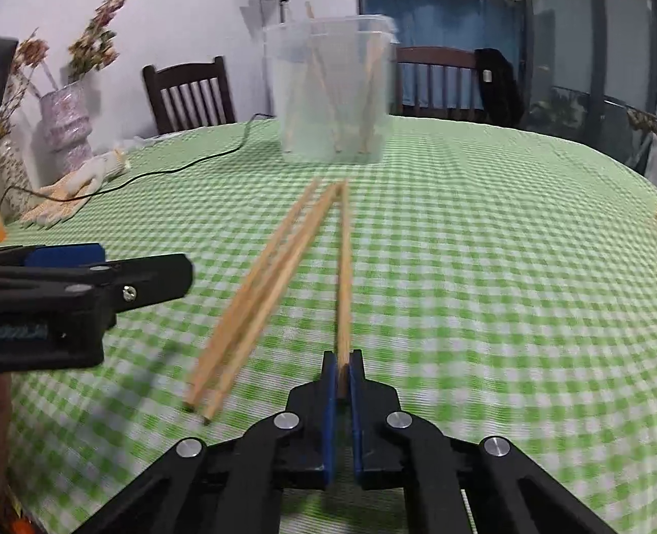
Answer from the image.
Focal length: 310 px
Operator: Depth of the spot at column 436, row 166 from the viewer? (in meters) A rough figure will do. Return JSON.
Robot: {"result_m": 0.34}
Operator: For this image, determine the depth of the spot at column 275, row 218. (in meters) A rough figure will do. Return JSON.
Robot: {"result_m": 0.25}
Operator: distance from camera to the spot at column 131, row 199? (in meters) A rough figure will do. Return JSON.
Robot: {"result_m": 0.34}
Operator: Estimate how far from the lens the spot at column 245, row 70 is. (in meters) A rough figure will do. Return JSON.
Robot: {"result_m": 1.49}
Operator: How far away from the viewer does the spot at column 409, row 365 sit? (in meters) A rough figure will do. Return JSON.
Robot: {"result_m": 0.13}
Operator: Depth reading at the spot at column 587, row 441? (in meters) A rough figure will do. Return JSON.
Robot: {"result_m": 0.08}
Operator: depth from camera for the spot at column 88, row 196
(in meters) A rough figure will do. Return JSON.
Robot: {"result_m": 0.38}
